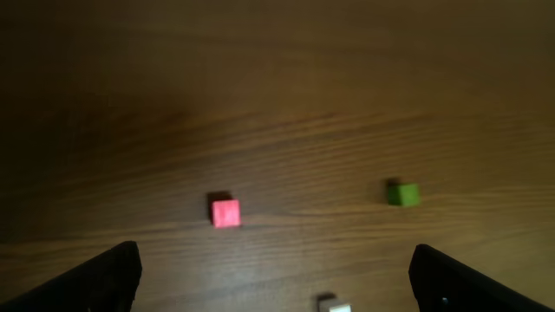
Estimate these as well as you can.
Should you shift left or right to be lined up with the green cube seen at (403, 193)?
right
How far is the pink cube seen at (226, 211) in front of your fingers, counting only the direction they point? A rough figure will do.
roughly 16 cm
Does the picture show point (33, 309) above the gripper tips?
no
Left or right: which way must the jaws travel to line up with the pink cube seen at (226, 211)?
left
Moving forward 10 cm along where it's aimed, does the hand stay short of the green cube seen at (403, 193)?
yes
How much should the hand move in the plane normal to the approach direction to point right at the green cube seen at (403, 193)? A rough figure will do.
right: 15 cm and down: 13 cm
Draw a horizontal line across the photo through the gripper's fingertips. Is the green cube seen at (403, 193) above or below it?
above
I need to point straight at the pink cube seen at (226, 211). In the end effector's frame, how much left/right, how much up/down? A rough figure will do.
left: 6 cm and down: 11 cm
